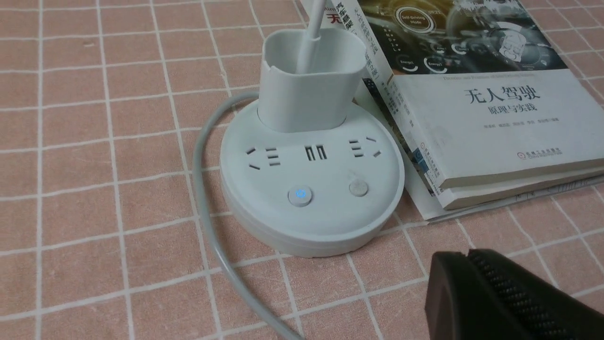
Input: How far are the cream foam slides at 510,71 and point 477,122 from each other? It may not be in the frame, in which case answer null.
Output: null
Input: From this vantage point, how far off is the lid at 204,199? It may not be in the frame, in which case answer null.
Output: null
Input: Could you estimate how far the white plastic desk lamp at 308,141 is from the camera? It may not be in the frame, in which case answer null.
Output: It's about 31.3 cm away.
